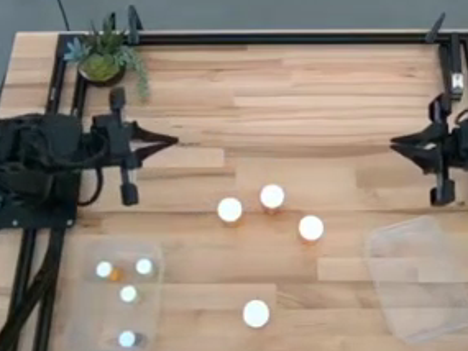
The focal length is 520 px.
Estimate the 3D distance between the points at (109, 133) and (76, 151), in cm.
7.3
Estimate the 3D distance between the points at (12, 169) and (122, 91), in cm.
18.9
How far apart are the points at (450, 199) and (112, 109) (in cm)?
53.5
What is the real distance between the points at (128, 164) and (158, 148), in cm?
5.3
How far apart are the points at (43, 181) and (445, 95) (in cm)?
70.5
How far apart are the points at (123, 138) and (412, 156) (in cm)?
45.5
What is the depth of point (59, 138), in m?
0.690
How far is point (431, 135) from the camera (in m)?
0.842
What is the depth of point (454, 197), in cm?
80.4
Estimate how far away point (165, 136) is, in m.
0.830
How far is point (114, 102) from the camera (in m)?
0.793
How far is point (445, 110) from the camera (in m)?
0.850
